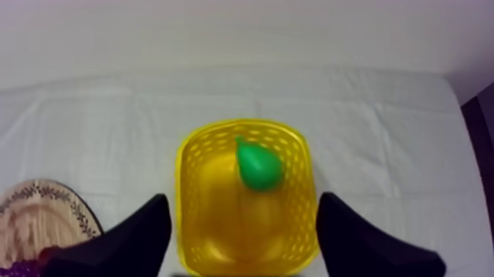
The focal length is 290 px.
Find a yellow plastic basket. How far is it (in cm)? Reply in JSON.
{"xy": [248, 236], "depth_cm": 42.7}
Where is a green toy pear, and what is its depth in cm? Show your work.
Location: (259, 163)
Endpoints: (259, 145), (259, 191)
Size in the image = 191 - 145 = 46 px
Physical size ~ 7.1 cm
Distance from the camera = focal length * physical size / size in the image = 290 * 7.1 / 46 = 44.8 cm
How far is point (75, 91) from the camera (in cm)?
49.8
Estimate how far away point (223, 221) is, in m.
0.44
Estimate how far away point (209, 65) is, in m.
0.55
